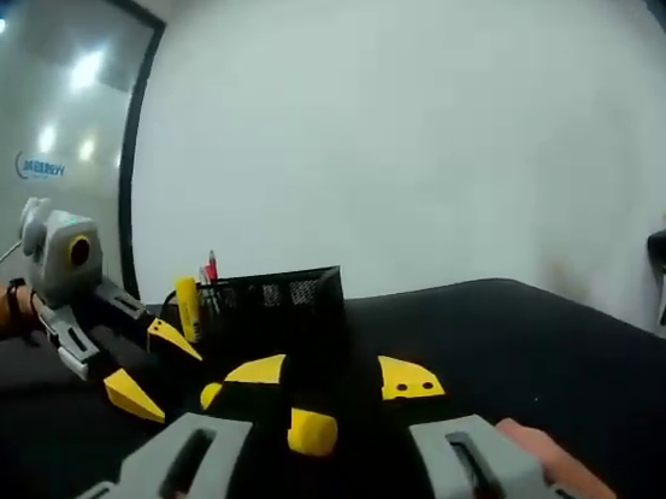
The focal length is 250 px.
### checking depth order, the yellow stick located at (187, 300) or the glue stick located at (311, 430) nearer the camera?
The glue stick.

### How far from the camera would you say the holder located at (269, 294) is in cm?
32.5cm.

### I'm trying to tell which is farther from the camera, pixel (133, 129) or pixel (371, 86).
Pixel (133, 129).

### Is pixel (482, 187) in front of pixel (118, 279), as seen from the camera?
Yes.

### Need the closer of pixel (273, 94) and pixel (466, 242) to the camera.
Pixel (466, 242).

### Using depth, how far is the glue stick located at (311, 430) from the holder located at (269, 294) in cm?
22.2cm.

